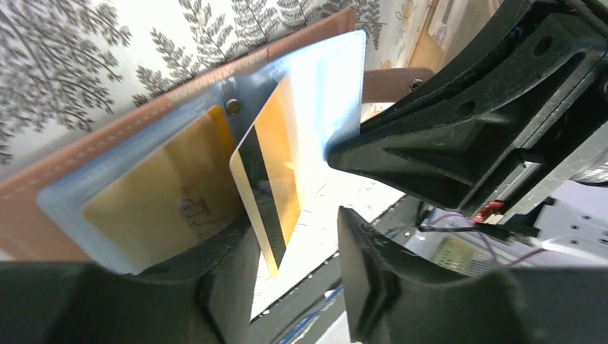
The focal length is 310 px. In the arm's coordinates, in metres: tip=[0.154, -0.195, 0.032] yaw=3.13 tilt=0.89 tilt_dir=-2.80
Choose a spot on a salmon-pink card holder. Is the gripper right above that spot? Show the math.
Salmon-pink card holder: pixel (43, 215)
Going straight down, the gripper lands at: (290, 207)
Offset right in the image ≈ -0.083 m
Offset up in the image ≈ 0.045 m, after correcting for the viewing angle (in raw pixels, the point is below the landing spot)
Image right, in the arm's axes = (cos(yaw), sin(yaw)) = (cos(3.13), sin(3.13)) = (-1.000, 0.012)
Image up, in the arm's axes = (-sin(yaw), cos(yaw)) = (-0.012, -1.000)
Move = offset right × image right + offset up × image up = -0.083 × (-1.000, 0.012) + 0.045 × (-0.012, -1.000) = (0.082, -0.046) m
Target = tip + move = (0.154, -0.195) + (0.082, -0.046) = (0.236, -0.241) m
Length of the move = √(0.082² + (-0.046)²) = 0.094 m
Lined up (within 0.02 m)? 0.094 ≥ 0.02, so no
